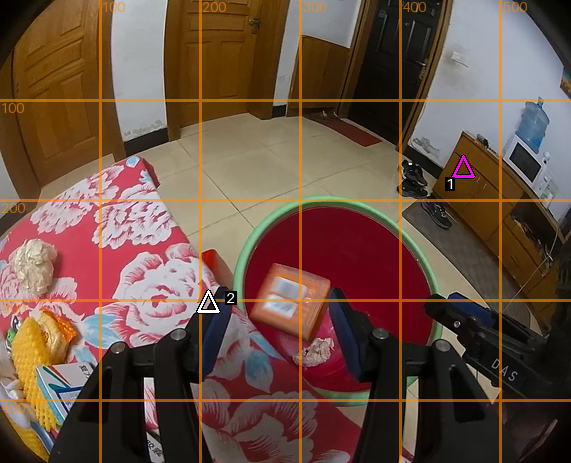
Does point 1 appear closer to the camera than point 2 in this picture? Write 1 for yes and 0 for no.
0
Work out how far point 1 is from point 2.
Around 163.7 centimetres
